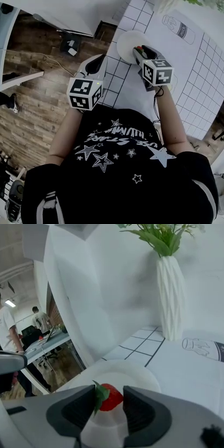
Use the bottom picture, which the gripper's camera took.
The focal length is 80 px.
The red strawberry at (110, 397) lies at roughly 3.5 in from the camera.
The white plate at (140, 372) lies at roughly 5.3 in from the camera.
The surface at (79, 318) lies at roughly 15.9 in from the camera.
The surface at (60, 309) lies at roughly 23.2 in from the camera.
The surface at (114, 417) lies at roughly 3.0 in from the camera.
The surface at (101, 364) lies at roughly 7.0 in from the camera.
